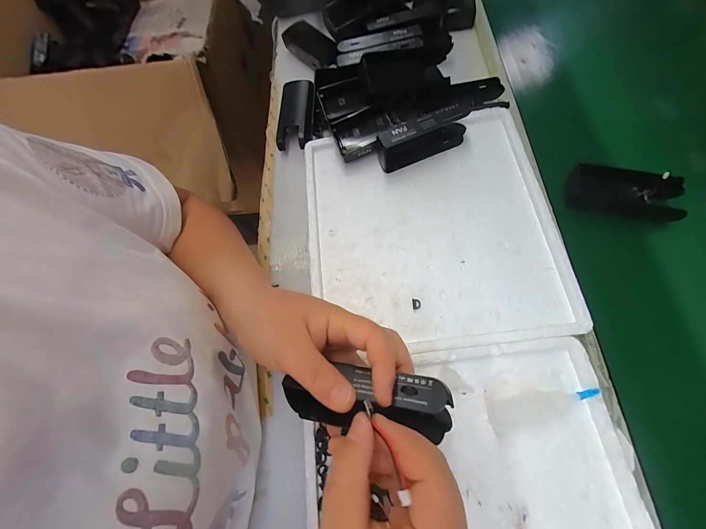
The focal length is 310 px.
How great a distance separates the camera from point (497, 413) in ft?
0.875

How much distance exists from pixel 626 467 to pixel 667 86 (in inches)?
19.86

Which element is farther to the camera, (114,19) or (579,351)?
(114,19)

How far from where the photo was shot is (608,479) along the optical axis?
9.38 inches

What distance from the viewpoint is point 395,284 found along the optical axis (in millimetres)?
321

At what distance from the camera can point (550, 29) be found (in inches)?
43.79

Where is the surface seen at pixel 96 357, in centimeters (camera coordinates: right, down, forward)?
(-14.9, 5.4, 18.1)

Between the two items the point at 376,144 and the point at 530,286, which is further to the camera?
the point at 376,144

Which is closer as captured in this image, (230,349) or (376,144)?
(230,349)

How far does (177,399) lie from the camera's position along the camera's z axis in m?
0.204

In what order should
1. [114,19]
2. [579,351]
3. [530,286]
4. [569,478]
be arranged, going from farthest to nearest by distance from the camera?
[114,19] → [530,286] → [579,351] → [569,478]

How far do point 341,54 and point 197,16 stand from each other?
1.764ft

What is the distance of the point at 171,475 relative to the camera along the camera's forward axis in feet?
0.610

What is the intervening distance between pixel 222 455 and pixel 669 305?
1.702ft

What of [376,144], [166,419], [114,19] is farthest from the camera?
[114,19]

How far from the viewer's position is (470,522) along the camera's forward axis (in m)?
0.244

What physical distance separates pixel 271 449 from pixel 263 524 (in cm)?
5.7

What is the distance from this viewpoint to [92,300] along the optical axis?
186mm

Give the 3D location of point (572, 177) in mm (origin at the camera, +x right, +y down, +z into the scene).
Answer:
(247, -98, 350)

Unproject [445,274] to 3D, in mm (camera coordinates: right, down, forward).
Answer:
(95, 10, 318)

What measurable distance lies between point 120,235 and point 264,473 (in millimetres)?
241

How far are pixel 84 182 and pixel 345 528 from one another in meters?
0.277

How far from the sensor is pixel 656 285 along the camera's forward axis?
38.1 cm
